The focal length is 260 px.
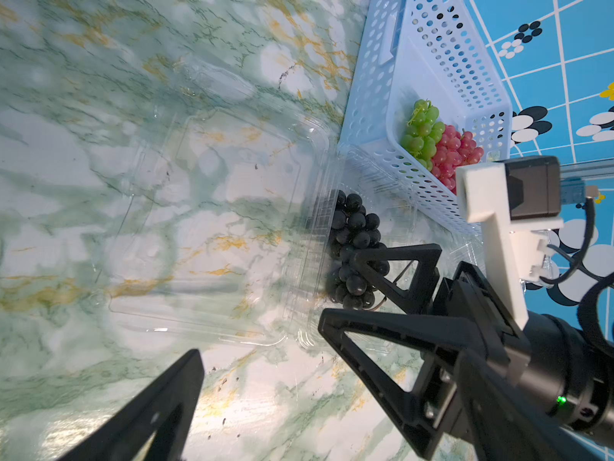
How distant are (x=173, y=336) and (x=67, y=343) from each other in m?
0.057

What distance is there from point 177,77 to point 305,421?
318 mm

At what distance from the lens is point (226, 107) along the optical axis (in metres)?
0.222

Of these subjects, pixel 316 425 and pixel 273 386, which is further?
pixel 316 425

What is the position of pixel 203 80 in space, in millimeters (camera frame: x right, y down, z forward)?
(-84, -115, 211)

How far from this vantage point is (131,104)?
18.4cm

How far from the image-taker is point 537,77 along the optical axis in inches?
18.65

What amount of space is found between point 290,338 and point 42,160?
0.728 ft

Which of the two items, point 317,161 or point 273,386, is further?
point 317,161

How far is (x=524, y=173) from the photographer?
0.427ft

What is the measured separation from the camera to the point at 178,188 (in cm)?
20.2

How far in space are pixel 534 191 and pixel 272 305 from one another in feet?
0.699

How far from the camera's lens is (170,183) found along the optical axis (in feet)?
0.653

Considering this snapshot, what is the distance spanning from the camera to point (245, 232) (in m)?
0.234

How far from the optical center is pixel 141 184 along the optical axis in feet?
0.618

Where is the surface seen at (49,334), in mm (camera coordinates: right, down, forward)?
(-150, 56, 165)

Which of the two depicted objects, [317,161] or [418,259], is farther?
[317,161]
